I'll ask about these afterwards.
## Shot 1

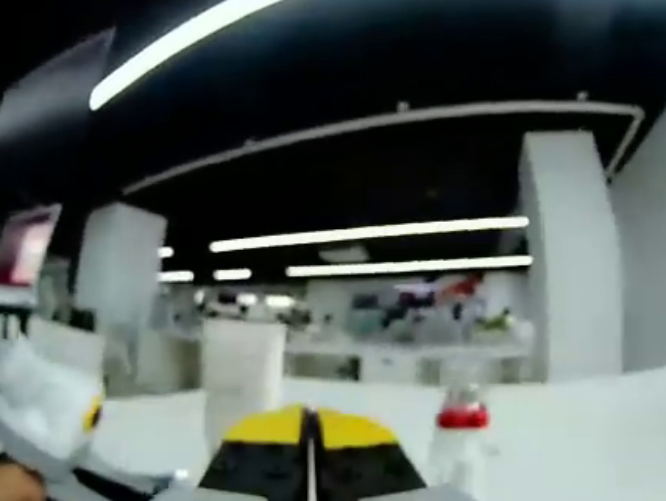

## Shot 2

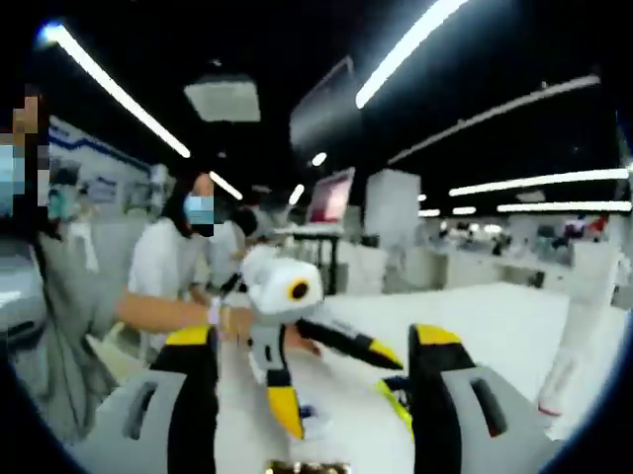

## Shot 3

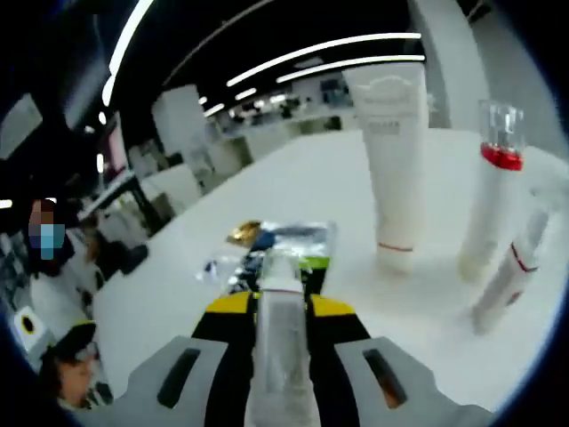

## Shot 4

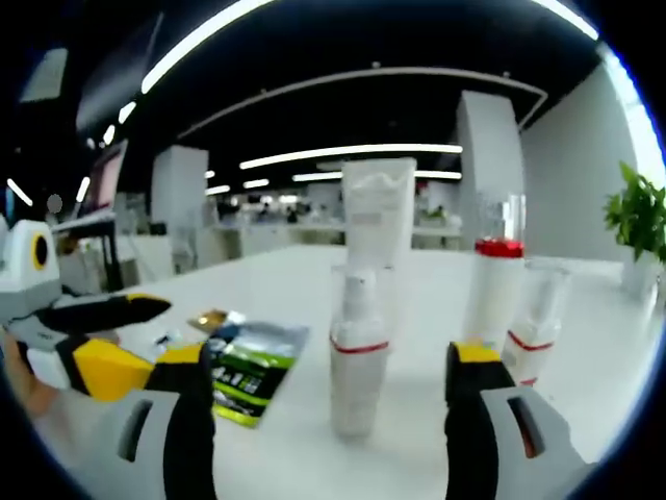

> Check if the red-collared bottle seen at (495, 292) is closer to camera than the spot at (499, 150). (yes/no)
yes
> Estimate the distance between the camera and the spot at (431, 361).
about 7.7 inches
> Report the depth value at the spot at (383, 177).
about 6.0 inches
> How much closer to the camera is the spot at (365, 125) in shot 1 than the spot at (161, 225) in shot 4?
23.3 inches
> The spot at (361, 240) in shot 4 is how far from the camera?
about 6.5 inches
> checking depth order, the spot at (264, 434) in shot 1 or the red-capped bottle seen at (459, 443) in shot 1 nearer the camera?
the spot at (264, 434) in shot 1
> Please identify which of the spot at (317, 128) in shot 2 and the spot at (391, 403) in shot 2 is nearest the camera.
the spot at (391, 403) in shot 2
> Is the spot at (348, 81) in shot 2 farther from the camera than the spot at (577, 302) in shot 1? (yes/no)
no
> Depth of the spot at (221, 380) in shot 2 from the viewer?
about 7.5 inches
